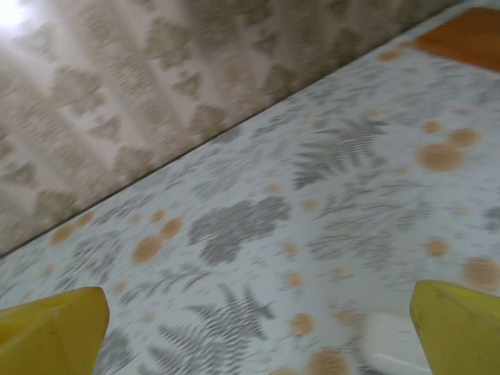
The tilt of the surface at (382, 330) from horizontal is 6 degrees.
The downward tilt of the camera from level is 42 degrees.
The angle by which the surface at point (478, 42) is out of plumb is 89 degrees.
